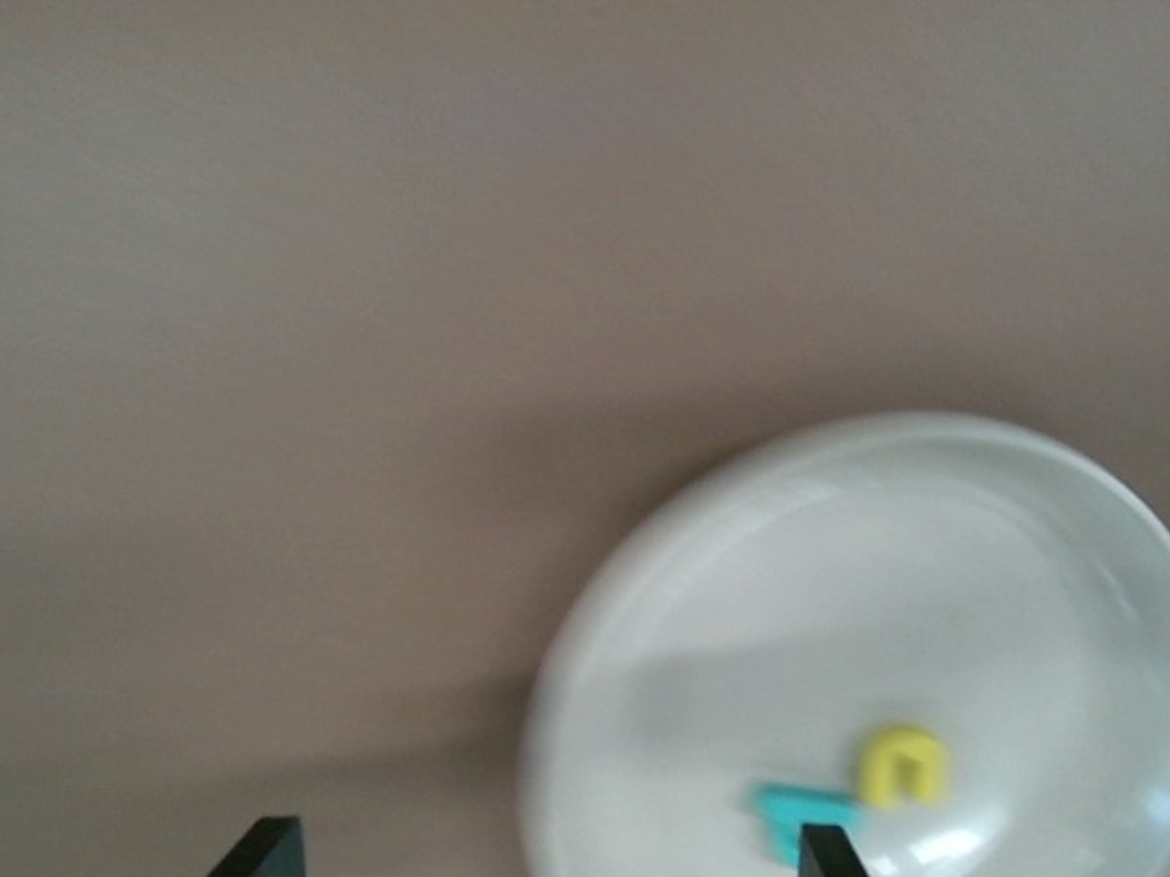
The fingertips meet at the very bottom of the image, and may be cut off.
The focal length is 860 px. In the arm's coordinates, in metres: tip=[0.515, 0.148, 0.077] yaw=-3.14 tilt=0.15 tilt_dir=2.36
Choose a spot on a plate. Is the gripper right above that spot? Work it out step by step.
Plate: pixel (632, 659)
Spot straight below the gripper: (544, 697)
Gap right in the picture: about 0.024 m
Gap up in the picture: about 0.009 m
Picture right, in the arm's axes = (cos(yaw), sin(yaw)) = (cos(-3.14), sin(-3.14)) = (-1.000, -0.002)
Picture up, in the arm's axes = (-sin(yaw), cos(yaw)) = (0.002, -1.000)
Move = gap right * picture right + gap up * picture up = 0.024 * (-1.000, -0.002) + 0.009 * (0.002, -1.000) = (-0.024, -0.009) m
Target = tip + move = (0.515, 0.148) + (-0.024, -0.009) = (0.491, 0.139) m
Length of the move = sqrt((-0.024)^2 + (-0.009)^2) = 0.026 m
Lined up (within 0.02 m)? 0.026 >= 0.02, so no
